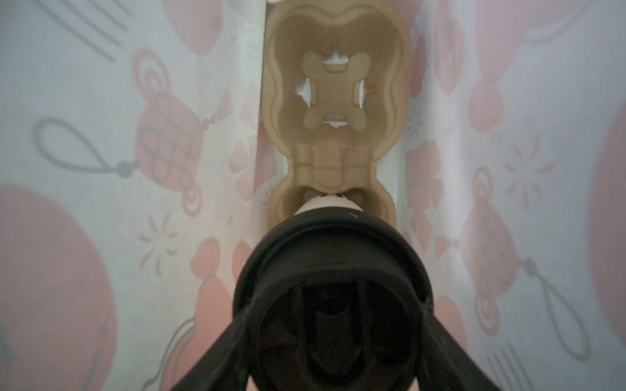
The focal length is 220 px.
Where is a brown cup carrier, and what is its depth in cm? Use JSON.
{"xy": [311, 29], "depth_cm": 14.2}
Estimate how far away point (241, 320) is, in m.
0.077
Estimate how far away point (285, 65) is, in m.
0.148
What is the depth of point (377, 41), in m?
0.147
